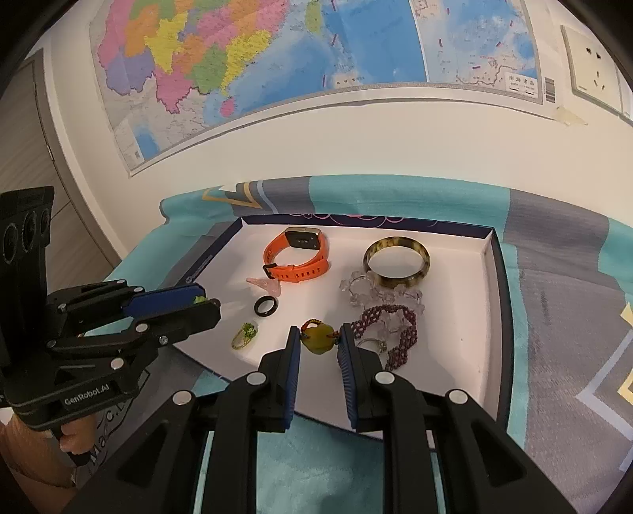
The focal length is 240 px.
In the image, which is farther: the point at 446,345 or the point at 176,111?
the point at 176,111

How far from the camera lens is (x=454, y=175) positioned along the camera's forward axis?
232 mm

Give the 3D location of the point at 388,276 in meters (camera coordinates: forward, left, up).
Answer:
(0.210, -0.062, -0.002)

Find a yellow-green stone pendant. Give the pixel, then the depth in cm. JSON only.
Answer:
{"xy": [319, 342], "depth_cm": 11.9}

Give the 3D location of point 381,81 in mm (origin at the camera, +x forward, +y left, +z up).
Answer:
(194, -68, 207)

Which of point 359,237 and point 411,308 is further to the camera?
point 359,237

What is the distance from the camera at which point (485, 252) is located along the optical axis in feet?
0.63

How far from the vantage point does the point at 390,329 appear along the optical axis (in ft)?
0.55

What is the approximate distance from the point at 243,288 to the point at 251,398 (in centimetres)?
18.5

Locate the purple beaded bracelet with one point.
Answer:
(396, 328)

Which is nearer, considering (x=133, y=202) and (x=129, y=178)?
(x=129, y=178)

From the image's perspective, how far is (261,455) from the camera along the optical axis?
4.91 inches

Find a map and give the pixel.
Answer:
[277,59]

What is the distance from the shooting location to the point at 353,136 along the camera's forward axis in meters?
0.26

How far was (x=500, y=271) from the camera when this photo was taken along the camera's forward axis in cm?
15.2

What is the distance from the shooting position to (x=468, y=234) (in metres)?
0.19

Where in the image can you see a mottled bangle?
(398, 261)

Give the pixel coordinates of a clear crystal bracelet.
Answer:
(376,293)

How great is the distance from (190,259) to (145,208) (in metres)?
0.51

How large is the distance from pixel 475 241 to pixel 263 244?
238 millimetres

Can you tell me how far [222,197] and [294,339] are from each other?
36.9cm

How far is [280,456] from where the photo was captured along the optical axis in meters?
0.12

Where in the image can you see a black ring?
[266, 307]
